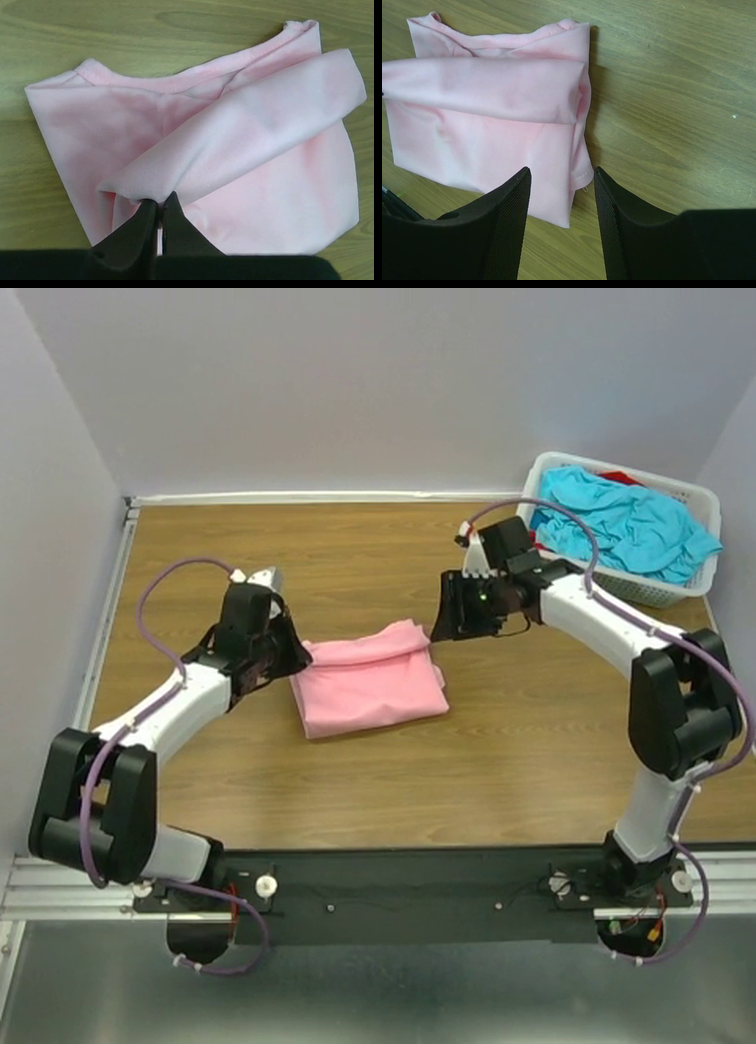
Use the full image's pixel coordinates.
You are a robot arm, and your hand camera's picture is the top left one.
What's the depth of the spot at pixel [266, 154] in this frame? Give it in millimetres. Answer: ~187 mm
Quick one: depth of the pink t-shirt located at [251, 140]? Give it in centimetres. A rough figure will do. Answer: ~18 cm
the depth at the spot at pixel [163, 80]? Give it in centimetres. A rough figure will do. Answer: ~22 cm
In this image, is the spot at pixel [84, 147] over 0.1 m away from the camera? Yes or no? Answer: yes
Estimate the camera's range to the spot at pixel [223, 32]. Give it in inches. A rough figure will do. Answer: ~10 in
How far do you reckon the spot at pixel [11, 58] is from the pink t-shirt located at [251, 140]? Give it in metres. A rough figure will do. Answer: ~0.15 m
